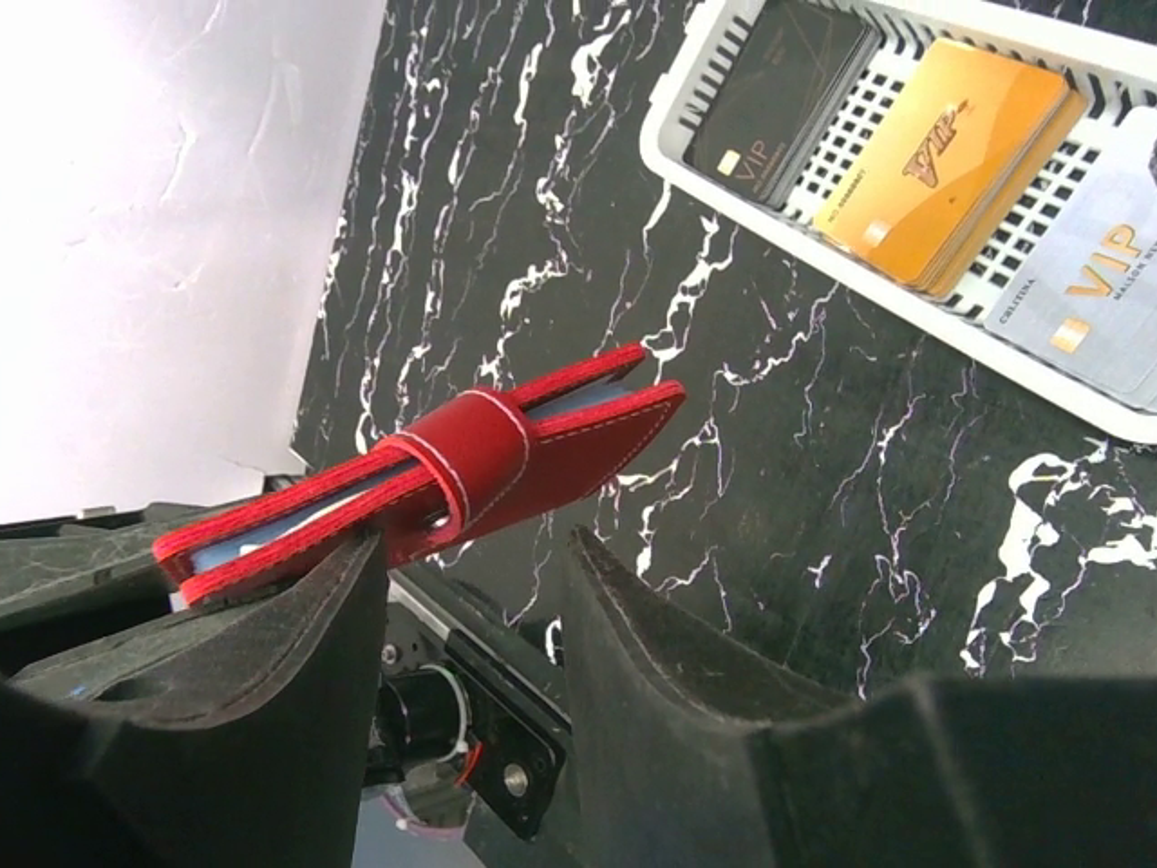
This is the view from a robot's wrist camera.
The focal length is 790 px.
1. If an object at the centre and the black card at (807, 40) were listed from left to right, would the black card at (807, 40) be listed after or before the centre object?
After
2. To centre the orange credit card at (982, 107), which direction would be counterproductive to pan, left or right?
Left
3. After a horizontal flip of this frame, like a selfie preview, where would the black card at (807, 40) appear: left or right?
Left
